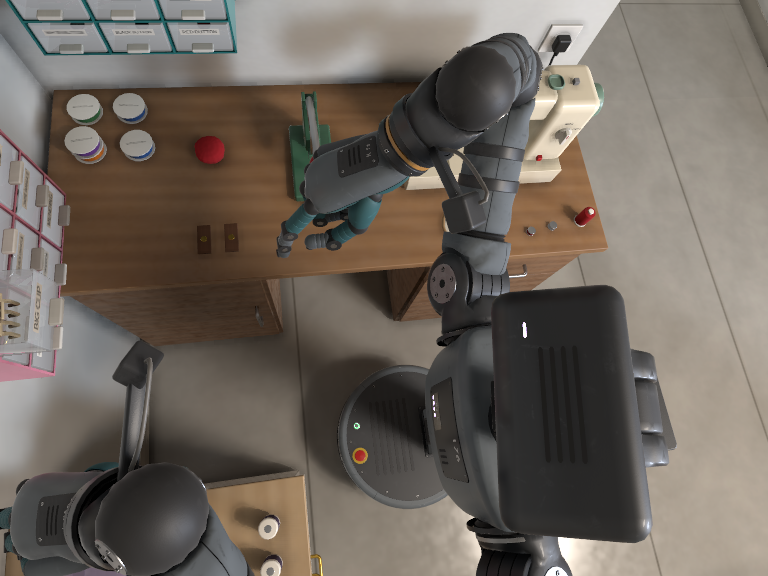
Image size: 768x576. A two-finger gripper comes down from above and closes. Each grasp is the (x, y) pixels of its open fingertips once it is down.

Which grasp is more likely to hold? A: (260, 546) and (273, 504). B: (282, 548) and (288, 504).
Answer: A

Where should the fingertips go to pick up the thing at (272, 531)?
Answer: [[257, 517], [281, 533]]

